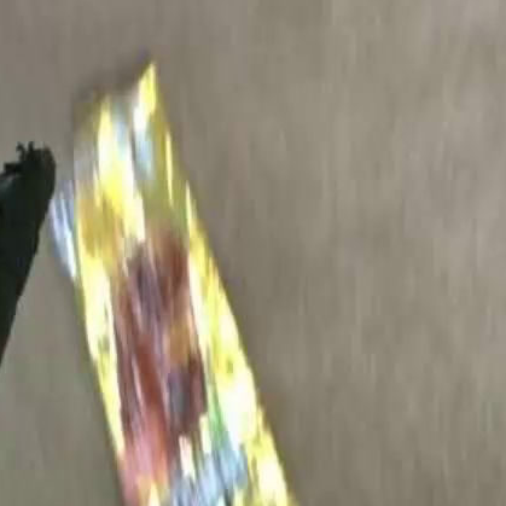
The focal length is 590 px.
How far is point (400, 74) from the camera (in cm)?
40.0
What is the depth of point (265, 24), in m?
0.395
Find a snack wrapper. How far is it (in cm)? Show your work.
Pixel: (201, 473)
Edge pixels: (89, 350), (228, 304)
Size in the image = sqrt((228 - 89)^2 + (350 - 304)^2) = 146 px
Physical size: about 7.2 cm
Depth = focal length * physical size / size in the image = 590 * 7.2 / 146 = 29.1 cm
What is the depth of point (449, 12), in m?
0.431
